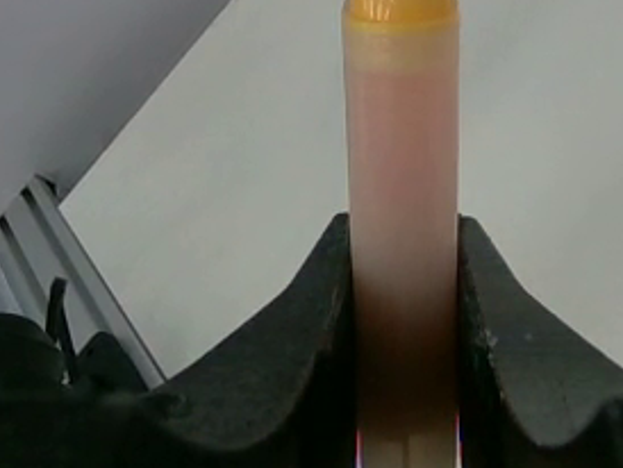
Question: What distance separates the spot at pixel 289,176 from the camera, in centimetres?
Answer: 56.5 centimetres.

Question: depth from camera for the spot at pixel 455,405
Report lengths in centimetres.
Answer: 12.6 centimetres.

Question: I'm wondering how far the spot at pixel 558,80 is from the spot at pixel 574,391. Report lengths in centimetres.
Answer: 40.9 centimetres.

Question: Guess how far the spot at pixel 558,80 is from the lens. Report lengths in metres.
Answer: 0.463 metres.

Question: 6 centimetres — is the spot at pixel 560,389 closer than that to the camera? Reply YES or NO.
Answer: NO.

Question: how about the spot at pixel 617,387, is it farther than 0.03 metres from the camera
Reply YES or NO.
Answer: YES.

